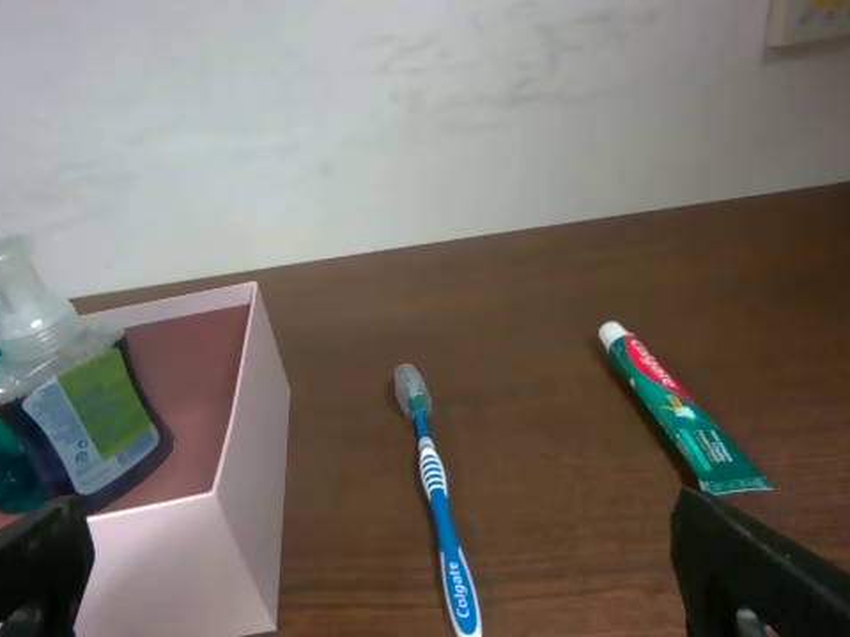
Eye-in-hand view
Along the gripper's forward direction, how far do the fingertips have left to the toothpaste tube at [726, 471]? 15.4 cm
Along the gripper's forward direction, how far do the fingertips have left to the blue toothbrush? 23.9 cm
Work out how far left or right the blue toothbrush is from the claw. right 3.0 cm
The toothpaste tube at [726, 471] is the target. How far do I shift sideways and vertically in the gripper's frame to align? right 17.8 cm, down 11.6 cm
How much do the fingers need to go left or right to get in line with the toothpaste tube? right 17.8 cm
